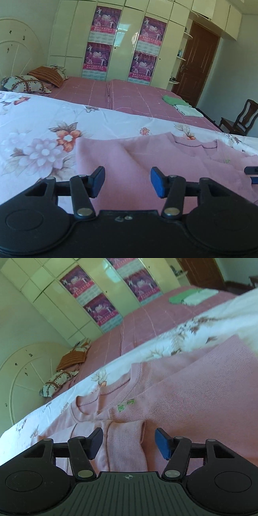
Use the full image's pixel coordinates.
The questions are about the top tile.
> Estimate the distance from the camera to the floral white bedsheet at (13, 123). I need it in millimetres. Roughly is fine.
232 mm.
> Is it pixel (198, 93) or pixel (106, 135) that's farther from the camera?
Pixel (198, 93).
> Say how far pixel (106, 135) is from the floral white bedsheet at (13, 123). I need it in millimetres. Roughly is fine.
197 mm.
